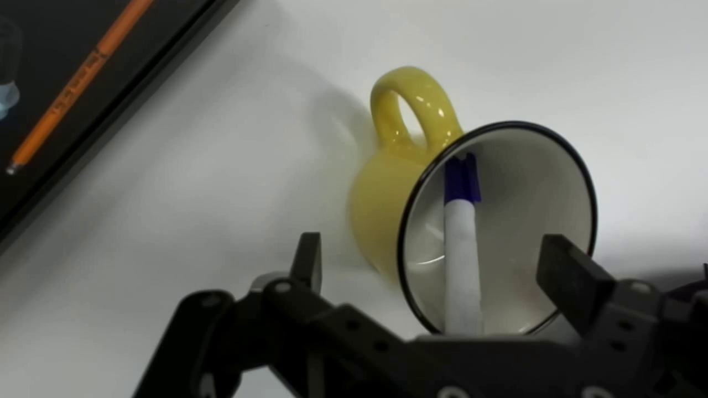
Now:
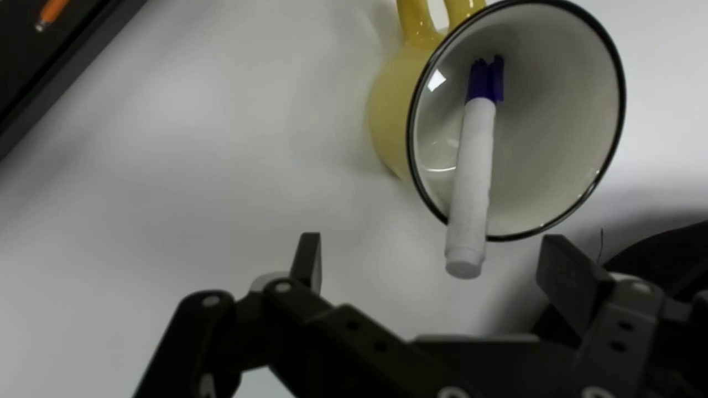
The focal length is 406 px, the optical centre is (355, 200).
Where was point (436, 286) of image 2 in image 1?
hidden
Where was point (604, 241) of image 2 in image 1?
hidden
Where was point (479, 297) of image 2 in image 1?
hidden
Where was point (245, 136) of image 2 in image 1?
[225, 246]
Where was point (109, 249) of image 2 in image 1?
[80, 376]
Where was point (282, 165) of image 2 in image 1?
[264, 270]
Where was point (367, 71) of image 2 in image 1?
[345, 172]
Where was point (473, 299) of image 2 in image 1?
hidden
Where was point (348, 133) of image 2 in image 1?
[329, 233]
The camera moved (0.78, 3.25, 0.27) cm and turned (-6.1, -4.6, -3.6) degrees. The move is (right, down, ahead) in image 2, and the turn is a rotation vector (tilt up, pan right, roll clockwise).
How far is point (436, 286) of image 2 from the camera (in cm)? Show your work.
Same point in image 1: hidden, so can't triangulate
Estimated depth ≈ 28.2 cm
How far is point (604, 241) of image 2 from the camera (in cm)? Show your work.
Same point in image 1: hidden, so can't triangulate
Estimated depth ≈ 30.1 cm
